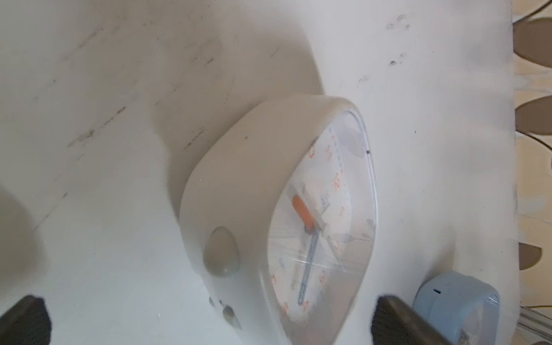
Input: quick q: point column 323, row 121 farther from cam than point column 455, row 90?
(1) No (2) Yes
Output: 1
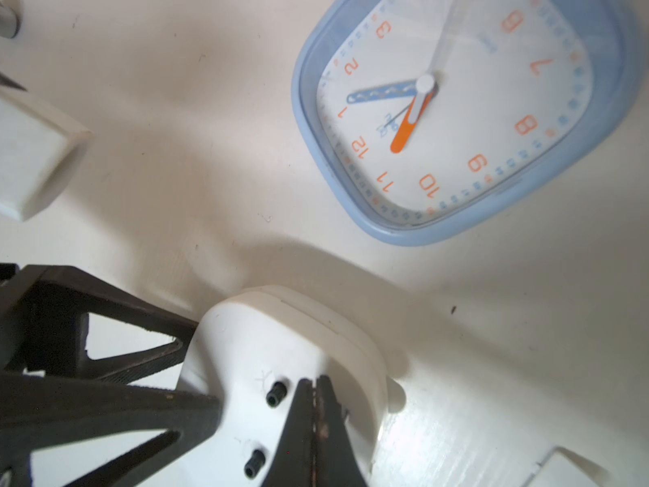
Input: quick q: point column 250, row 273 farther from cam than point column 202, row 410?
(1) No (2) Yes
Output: 2
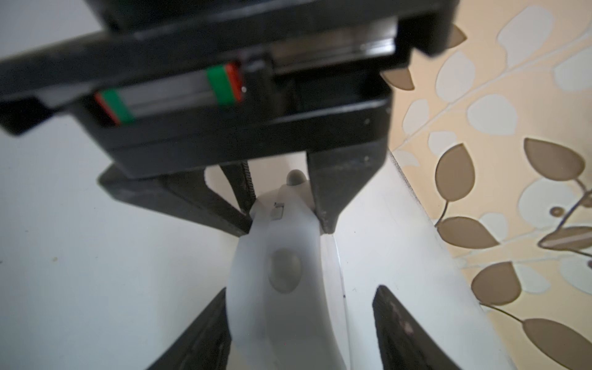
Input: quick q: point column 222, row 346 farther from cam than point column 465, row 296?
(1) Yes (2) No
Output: 2
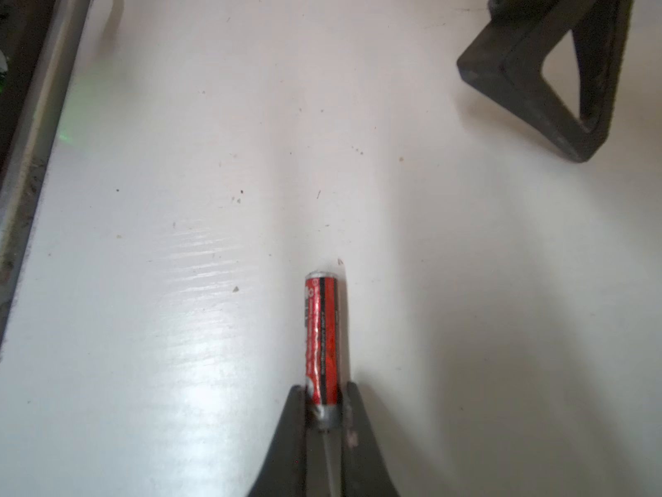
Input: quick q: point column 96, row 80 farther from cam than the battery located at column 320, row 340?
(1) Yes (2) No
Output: 1
